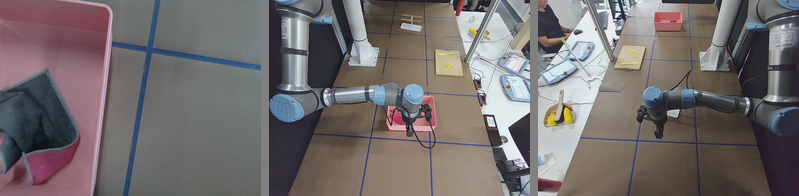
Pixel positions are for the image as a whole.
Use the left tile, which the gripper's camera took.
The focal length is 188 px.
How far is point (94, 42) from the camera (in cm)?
35.7
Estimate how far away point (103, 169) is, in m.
0.374
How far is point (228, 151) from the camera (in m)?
0.373
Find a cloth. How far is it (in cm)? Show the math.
Pixel: (36, 130)
Edge pixels: (40, 72), (40, 183)
Size in the image = 183 - 72 = 111 px
Real size ≈ 21.1 cm
Depth = focal length · real size / size in the image = 188 · 21.1 / 111 = 35.7 cm
